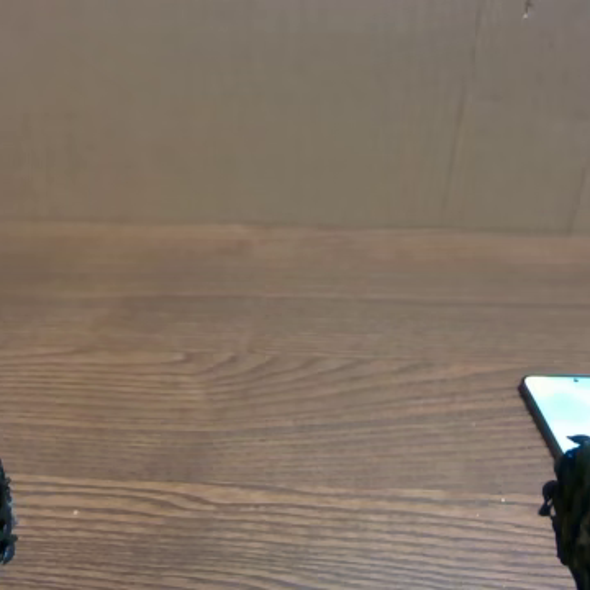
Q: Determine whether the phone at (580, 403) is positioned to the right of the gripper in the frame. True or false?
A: true
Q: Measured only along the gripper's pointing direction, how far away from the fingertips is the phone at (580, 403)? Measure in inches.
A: 8.2 inches
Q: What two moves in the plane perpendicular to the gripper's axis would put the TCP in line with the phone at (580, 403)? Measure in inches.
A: 8.1 inches right; 5.7 inches down
